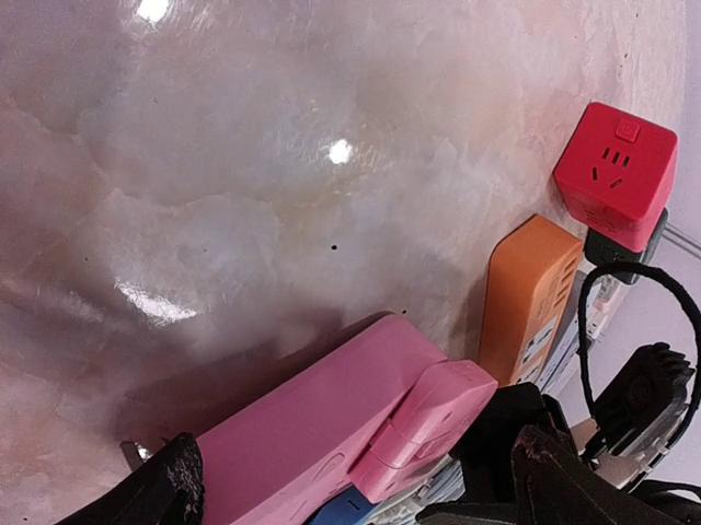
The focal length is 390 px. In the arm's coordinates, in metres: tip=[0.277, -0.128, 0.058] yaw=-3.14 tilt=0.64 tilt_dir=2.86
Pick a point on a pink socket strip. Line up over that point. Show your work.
Pink socket strip: pixel (297, 443)
Going straight down, the gripper lands at: (266, 340)
Gap right in the picture ≈ -0.008 m, after correcting for the viewing angle (in raw pixels, the point is right of the landing spot)
Gap up in the picture ≈ -0.018 m
Picture right, in the arm's axes = (cos(yaw), sin(yaw)) = (cos(-3.14), sin(-3.14)) = (-1.000, -0.002)
Picture up, in the arm's axes = (-sin(yaw), cos(yaw)) = (0.002, -1.000)
Move = gap right × picture right + gap up × picture up = -0.008 × (-1.000, -0.002) + (-0.018) × (0.002, -1.000) = (0.008, 0.018) m
New position = tip + move = (0.277, -0.128) + (0.008, 0.018) = (0.285, -0.110) m
Distance to move = √(0.008² + 0.018²) = 0.01970 m
Lined up before the move (within 0.02 m)? 0.01970 < 0.02, so yes
